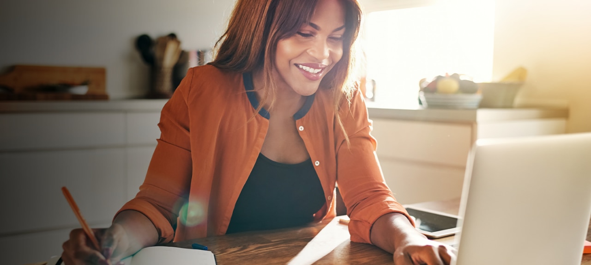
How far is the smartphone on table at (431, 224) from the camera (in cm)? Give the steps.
Edge pixels: (405, 209), (458, 219)
Actual size ≈ 10.8 cm
Size in pixels = √((458 - 405)² + (219 - 209)²) = 54 px
Focal length ≈ 500 px
Distance from the camera = focal length · actual size / size in pixels = 500 · 10.8 / 54 = 100.0 cm
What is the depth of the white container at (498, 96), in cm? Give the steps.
Edge pixels: (478, 84), (523, 84)
Actual size ≈ 17.4 cm
Size in pixels = 523 - 478 = 45 px
Distance from the camera = focal length · actual size / size in pixels = 500 · 17.4 / 45 = 193.3 cm
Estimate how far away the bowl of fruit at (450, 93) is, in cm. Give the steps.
Edge pixels: (418, 94), (481, 94)
Actual size ≈ 23.6 cm
Size in pixels = 481 - 418 = 63 px
Distance from the camera = focal length · actual size / size in pixels = 500 · 23.6 / 63 = 187.3 cm
